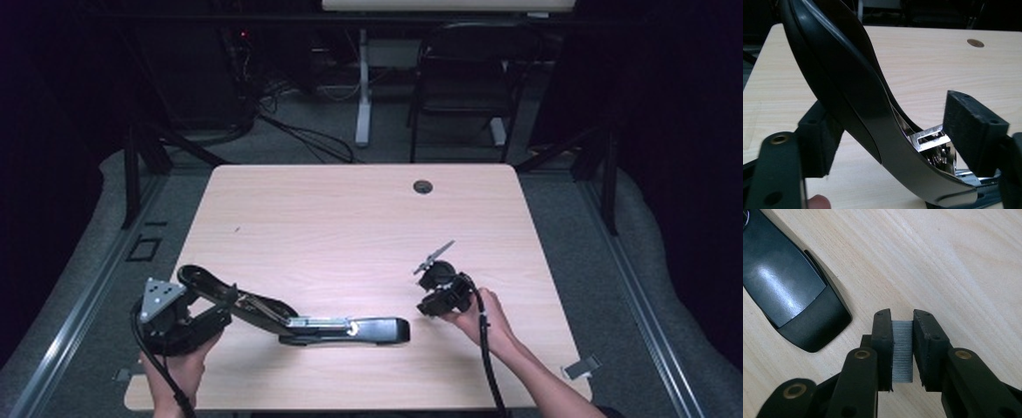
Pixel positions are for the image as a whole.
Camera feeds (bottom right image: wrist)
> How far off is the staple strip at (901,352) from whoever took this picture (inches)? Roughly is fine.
4 in
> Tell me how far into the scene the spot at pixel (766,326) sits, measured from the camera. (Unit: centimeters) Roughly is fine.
14 cm
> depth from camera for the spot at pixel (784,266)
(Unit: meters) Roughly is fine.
0.13 m
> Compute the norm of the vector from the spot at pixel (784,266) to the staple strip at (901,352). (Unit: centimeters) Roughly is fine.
10 cm
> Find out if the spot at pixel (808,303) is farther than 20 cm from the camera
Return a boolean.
False
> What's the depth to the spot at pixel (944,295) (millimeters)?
133 mm
